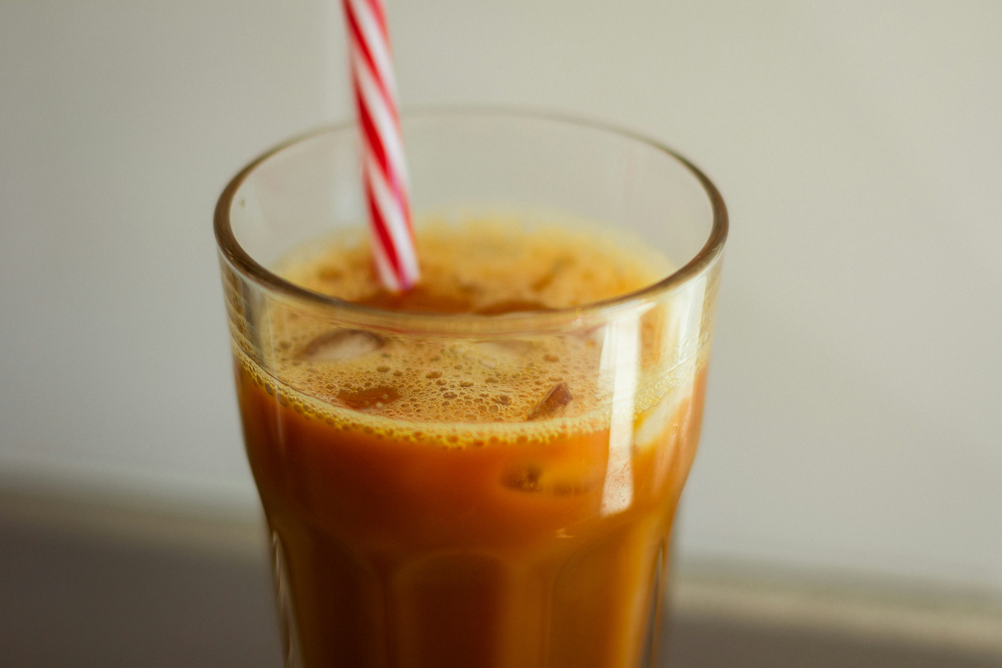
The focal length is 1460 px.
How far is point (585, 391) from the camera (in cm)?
25.0
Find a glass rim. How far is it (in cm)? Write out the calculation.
Location: (474, 319)
Opposite edges: (221, 250), (723, 242)
Apparent size = sqrt((723 - 221)^2 + (250 - 242)^2) = 502 px
Real size ≈ 8.3 cm
Depth = focal length * real size / apparent size = 1460 * 8.3 / 502 = 24.1 cm
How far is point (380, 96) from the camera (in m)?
0.283
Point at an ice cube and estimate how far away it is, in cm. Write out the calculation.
Location: (340, 345)
Opposite edges: (299, 353), (382, 340)
Apparent size = sqrt((382 - 299)^2 + (353 - 340)^2) = 84 px
Real size ≈ 1.4 cm
Depth = focal length * real size / apparent size = 1460 * 1.4 / 84 = 24.3 cm
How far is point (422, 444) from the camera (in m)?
0.252
